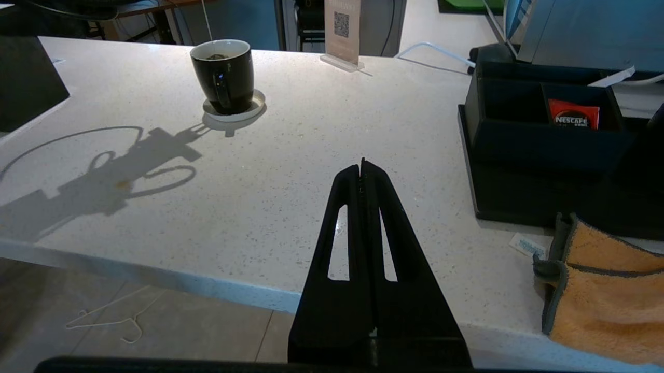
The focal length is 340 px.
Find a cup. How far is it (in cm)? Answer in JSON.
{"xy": [224, 74], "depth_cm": 48.0}
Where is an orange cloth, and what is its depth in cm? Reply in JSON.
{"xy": [601, 290], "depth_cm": 26.9}
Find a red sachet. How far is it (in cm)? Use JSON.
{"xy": [573, 114], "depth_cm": 43.6}
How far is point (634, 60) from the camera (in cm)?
58.5
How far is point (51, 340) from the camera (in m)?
1.161
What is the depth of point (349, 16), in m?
0.618
